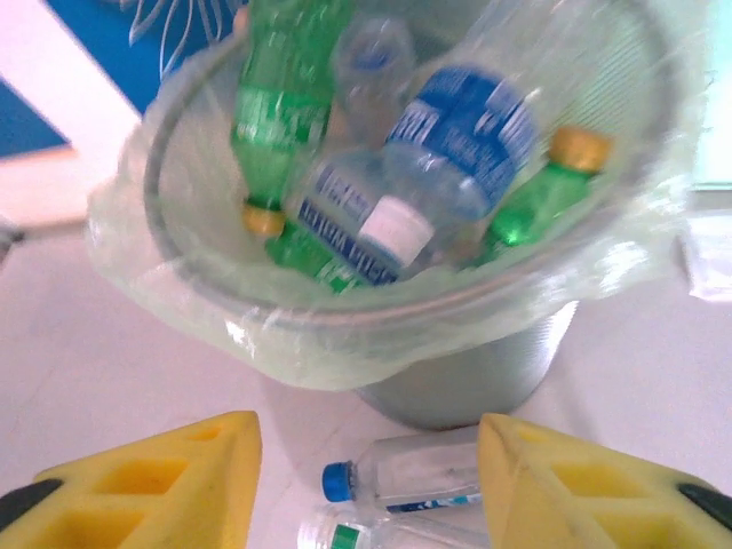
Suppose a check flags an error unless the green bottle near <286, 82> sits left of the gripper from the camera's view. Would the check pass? yes
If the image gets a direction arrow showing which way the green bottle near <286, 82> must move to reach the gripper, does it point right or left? right
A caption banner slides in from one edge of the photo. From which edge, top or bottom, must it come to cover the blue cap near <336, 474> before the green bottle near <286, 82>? bottom
